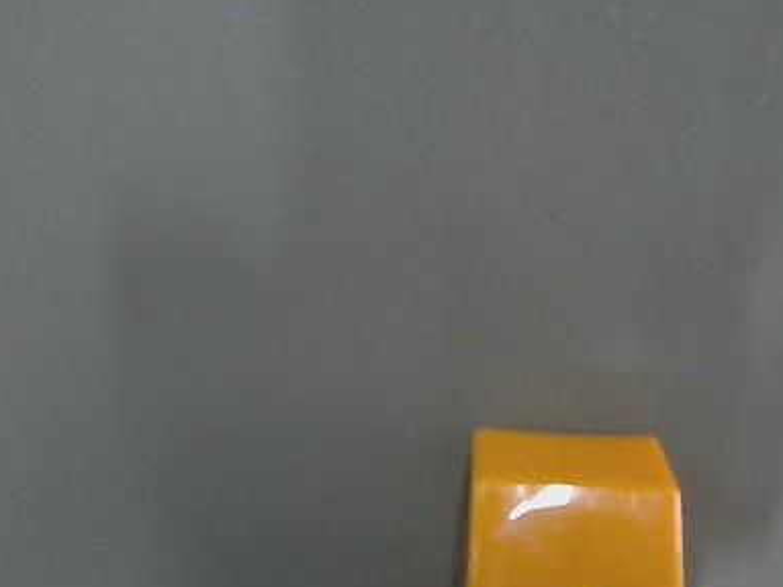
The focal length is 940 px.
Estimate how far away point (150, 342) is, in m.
0.157
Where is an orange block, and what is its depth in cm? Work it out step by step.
Pixel: (573, 571)
Opposite edges: (469, 572), (681, 572)
Size in the image = 681 − 469 = 212 px
Actual size ≈ 3.1 cm
Distance from the camera = focal length × actual size / size in the image = 940 × 3.1 / 212 = 13.7 cm
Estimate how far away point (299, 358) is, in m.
0.158
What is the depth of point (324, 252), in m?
0.154
